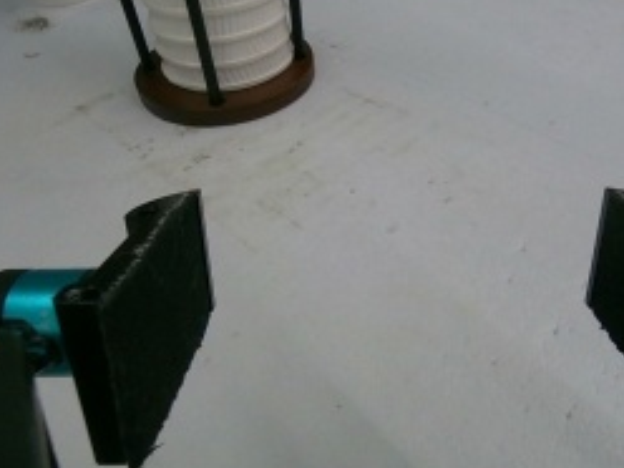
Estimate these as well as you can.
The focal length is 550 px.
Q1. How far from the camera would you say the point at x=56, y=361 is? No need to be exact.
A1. Approx. 8 centimeters.

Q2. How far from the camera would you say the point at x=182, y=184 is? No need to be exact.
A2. Approx. 27 centimeters.

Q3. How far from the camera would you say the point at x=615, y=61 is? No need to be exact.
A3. Approx. 32 centimeters.

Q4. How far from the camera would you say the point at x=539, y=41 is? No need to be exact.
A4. Approx. 35 centimeters.

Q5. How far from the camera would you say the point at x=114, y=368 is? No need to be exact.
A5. Approx. 7 centimeters.

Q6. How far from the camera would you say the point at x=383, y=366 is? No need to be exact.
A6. Approx. 19 centimeters.

